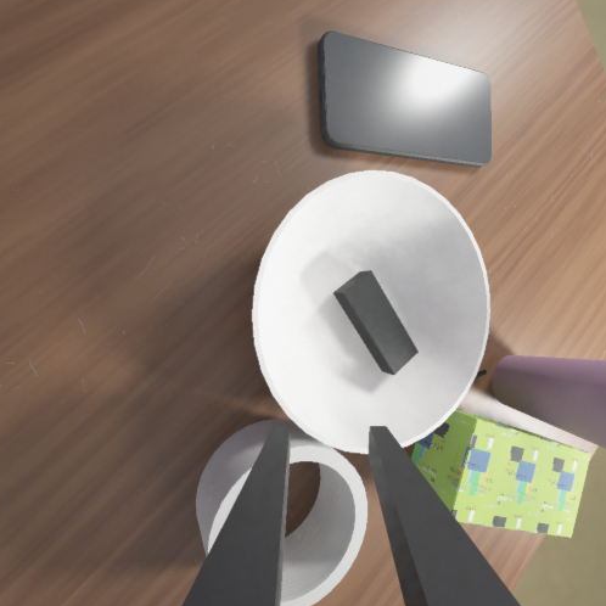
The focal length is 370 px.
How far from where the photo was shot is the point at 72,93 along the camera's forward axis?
19.9 cm

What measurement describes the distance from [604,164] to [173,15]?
418 millimetres

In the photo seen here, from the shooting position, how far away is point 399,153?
0.888ft

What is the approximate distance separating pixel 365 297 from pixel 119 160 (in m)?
0.165

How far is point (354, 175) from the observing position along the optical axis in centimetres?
21.6

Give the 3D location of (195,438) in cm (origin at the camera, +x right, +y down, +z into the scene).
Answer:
(-6.5, 8.2, 22.6)

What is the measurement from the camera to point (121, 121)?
0.681 feet

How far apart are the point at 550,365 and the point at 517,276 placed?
0.288 ft

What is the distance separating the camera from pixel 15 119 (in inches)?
7.47

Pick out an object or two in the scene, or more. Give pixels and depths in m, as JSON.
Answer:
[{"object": "bowl", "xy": [417, 286], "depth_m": 0.278}, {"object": "box", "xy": [503, 475], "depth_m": 0.261}, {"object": "phone", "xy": [402, 104], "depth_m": 0.269}, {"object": "cup", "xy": [583, 398], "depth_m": 0.247}, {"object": "block", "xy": [376, 321], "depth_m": 0.248}]

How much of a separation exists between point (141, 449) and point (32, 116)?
0.609 ft

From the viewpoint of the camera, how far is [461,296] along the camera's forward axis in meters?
0.270

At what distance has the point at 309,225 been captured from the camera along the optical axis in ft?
0.755

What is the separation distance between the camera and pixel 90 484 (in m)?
0.206

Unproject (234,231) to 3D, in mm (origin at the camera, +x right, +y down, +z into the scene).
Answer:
(-42, -44, 233)
